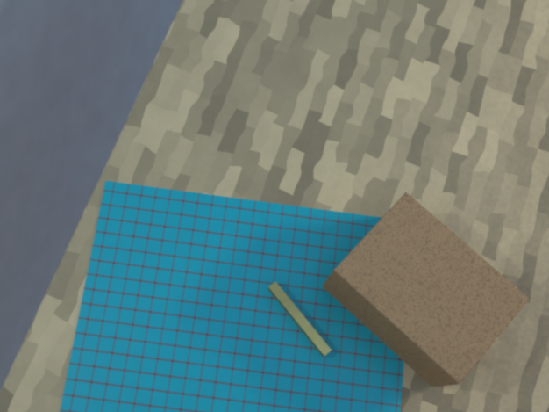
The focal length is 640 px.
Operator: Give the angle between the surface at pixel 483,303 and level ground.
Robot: Approximately 0°.
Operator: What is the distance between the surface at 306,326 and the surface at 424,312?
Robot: Approximately 115 millimeters.
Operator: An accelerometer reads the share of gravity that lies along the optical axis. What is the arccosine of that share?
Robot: Approximately 18°.
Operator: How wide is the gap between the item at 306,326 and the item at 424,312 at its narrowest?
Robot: Approximately 34 millimeters.
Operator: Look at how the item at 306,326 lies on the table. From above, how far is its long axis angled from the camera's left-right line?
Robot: Approximately 51°.
